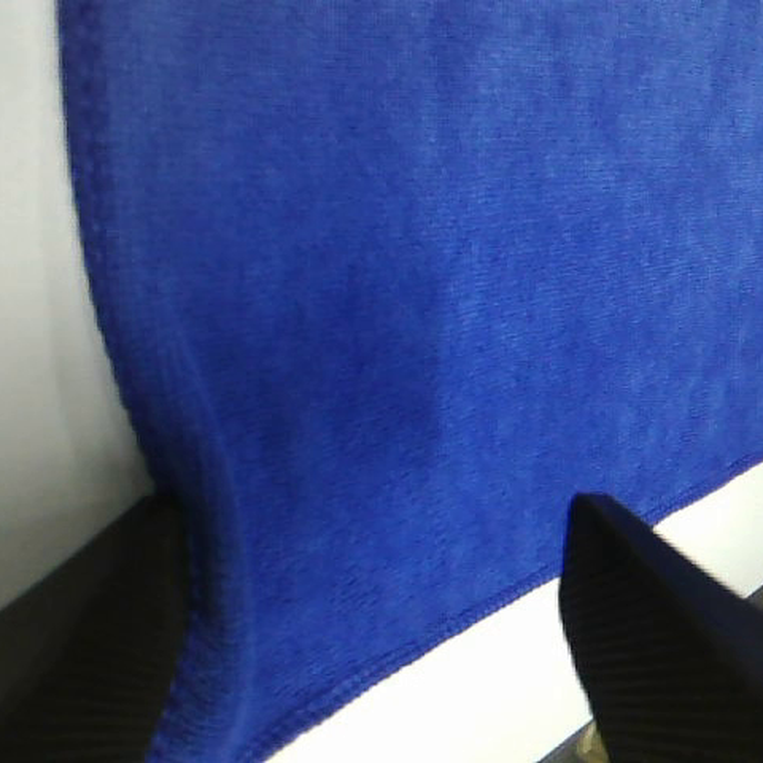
1. If you want to line up with the blue towel at (x=442, y=269), is it a left or a right move?
Right.
2. Give the up/down error between the gripper's forward axis and the blue towel at (x=442, y=269), measured in the wrist camera view.
Up: 3 centimeters.
3. How far ahead along the tool axis is the blue towel at (x=442, y=269) from the TCP?
Around 5 centimeters.
